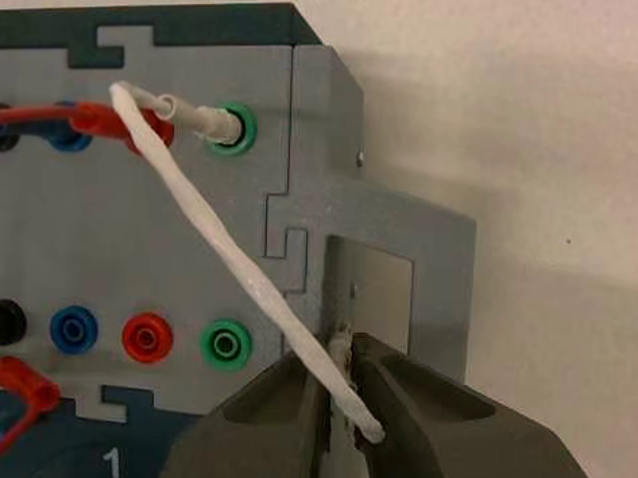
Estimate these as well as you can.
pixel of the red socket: (147, 339)
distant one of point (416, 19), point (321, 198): point (416, 19)
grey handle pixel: (443, 256)
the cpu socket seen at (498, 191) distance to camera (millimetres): No cpu socket in this image.
